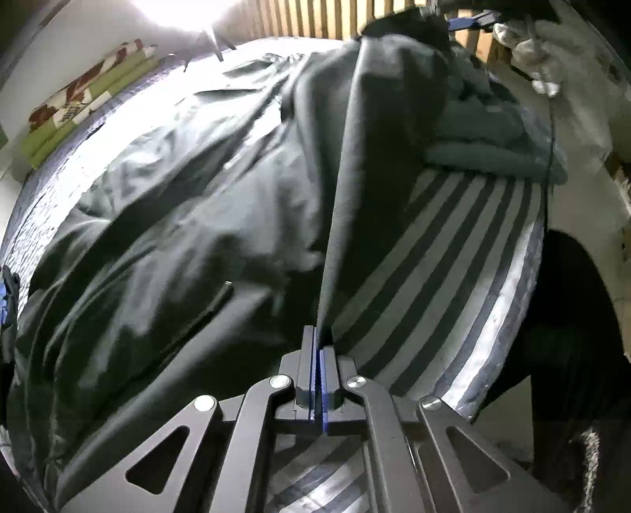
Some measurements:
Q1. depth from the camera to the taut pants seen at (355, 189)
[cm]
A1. 11.3 cm

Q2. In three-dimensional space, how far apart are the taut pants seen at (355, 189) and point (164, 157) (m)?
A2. 0.255 m

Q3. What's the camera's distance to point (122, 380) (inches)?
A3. 4.4 in

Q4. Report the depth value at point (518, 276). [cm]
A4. 13.4 cm

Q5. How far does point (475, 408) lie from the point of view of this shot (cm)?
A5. 9.6 cm

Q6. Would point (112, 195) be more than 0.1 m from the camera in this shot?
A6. yes

